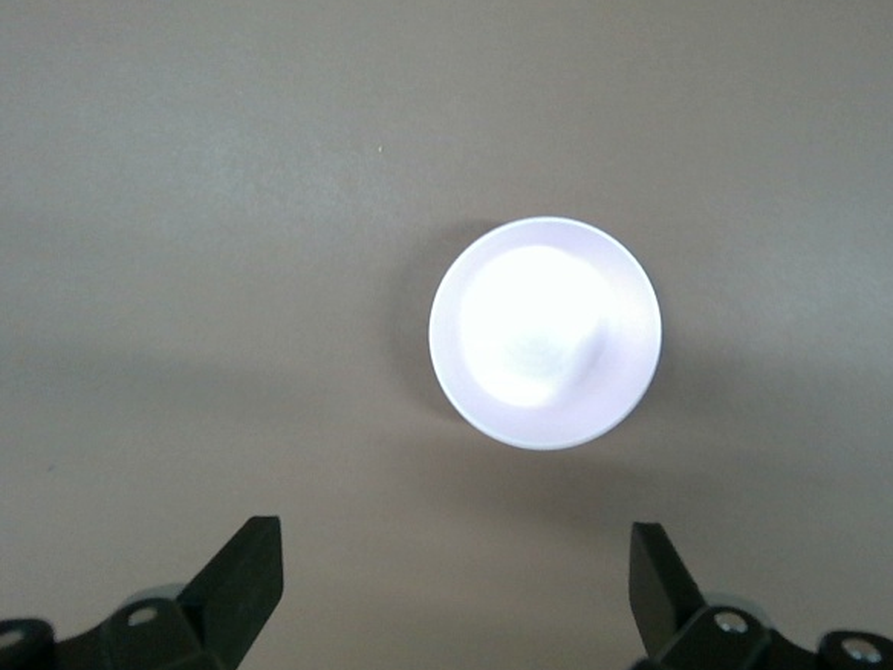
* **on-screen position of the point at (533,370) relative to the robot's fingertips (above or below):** above
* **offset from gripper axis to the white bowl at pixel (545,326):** right 3.9 cm / up 5.0 cm
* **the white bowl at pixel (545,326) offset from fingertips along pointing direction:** 18.2 cm
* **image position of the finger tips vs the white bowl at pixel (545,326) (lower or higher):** lower
